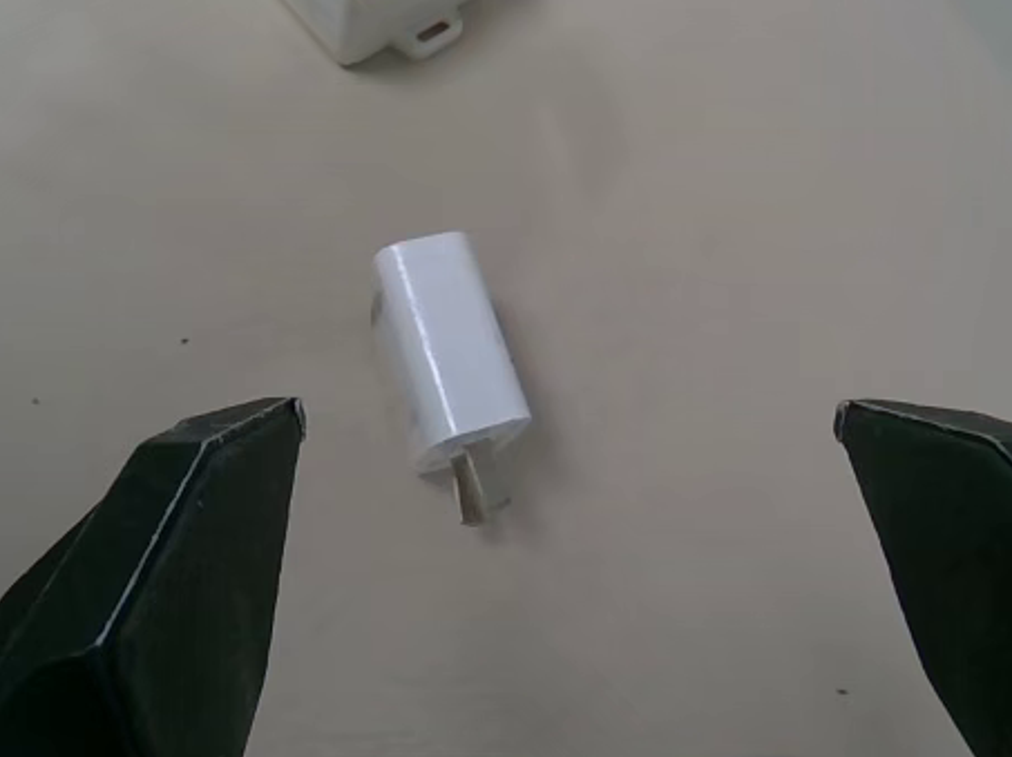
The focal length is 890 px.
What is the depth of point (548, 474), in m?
0.22
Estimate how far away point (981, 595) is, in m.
0.07
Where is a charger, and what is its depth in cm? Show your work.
Pixel: (450, 353)
Endpoints: (408, 239), (496, 511)
Apparent size = sqrt((496 - 408)**2 + (511 - 239)**2) = 286 px
Actual size ~ 6.6 cm
Distance from the camera = focal length * actual size / apparent size = 890 * 6.6 / 286 = 20.5 cm
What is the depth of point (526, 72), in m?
0.27
